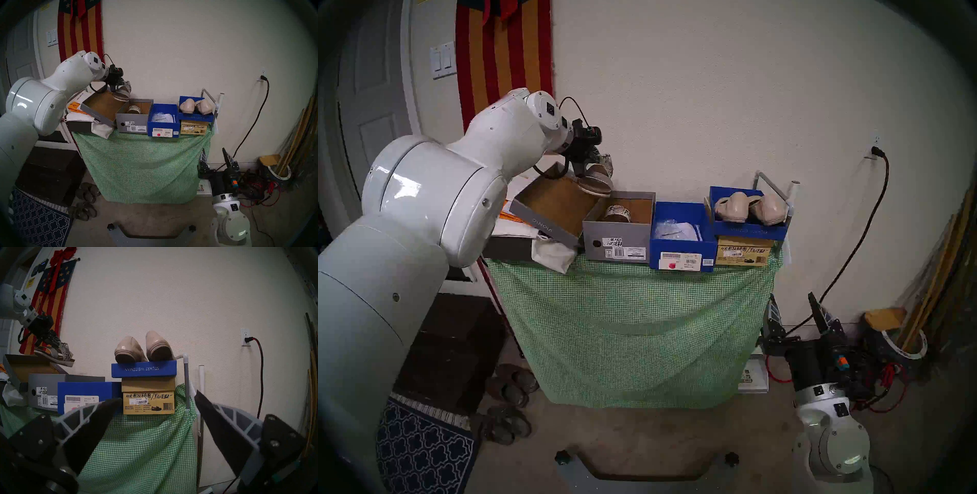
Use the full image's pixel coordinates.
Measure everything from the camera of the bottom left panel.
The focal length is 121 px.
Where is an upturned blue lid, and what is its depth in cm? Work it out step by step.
Position in the image: (144, 368)
Endpoints: (111, 371), (176, 368)
Size in the image = √((176 - 111)² + (371 - 368)²) = 65 px
True size ≈ 16.7 cm
Depth = focal length · true size / size in the image = 121 · 16.7 / 65 = 31.1 cm
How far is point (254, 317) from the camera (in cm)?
68.1
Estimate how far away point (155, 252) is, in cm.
68.2
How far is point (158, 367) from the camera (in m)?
0.292
